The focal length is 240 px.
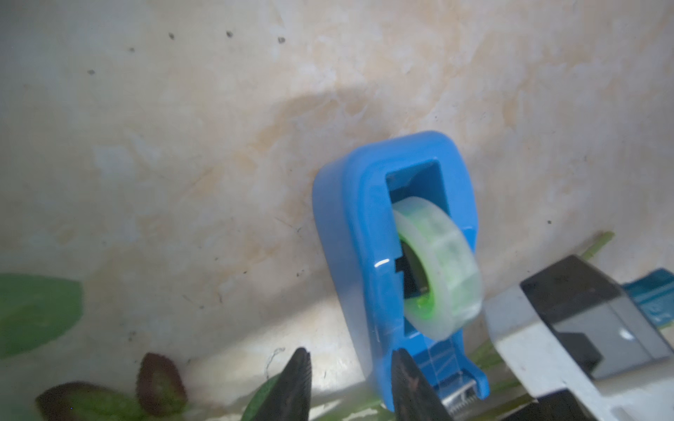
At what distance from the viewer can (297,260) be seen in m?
0.114

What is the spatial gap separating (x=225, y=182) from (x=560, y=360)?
141mm

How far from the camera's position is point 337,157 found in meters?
0.118

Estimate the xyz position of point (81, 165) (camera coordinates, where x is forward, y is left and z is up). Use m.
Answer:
(0.088, 0.097, 0.018)

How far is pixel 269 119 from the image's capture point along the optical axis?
0.107 meters

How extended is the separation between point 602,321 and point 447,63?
0.132 metres

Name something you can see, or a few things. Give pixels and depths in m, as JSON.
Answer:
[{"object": "pale roll", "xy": [437, 262], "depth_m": 0.077}]

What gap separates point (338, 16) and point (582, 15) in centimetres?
18.8

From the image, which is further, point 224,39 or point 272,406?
point 224,39

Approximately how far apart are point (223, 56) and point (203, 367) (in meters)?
0.127

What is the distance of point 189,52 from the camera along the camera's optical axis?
0.097 m

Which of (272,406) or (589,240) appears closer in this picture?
(272,406)

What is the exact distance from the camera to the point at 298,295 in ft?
0.377

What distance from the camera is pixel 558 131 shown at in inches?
6.53

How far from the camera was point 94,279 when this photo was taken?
0.091m

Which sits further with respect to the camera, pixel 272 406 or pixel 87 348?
pixel 87 348

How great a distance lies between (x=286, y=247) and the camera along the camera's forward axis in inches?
4.42

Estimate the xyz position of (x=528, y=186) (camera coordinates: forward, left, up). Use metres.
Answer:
(0.159, -0.126, 0.019)
